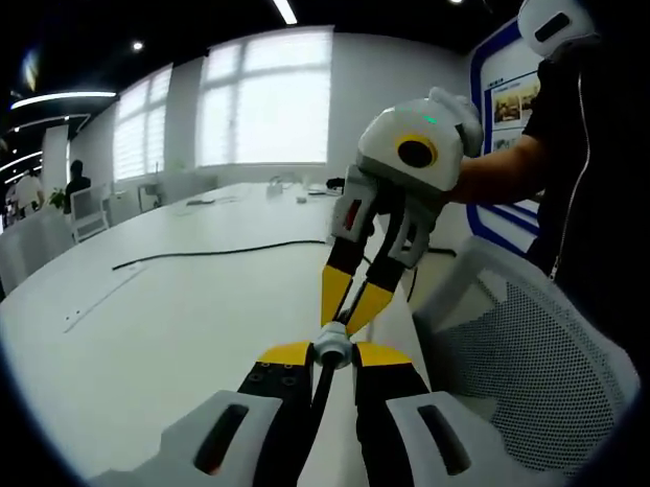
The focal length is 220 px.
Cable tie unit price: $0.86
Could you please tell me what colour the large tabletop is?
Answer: The tabletop is white.
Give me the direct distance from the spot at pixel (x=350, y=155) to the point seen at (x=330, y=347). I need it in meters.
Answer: 2.324 m
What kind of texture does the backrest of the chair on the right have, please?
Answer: A perforated mesh
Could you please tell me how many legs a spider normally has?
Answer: A spider normally has eight legs.
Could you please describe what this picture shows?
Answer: A wide-angle view of an office shows two grippers with yellow and black fingers meeting at a small connector on a cable, beside a long white table, with a person holding one of the grippers.
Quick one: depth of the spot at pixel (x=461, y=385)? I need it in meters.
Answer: 0.190 m
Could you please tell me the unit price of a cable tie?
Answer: A cable tie costs $0.86.
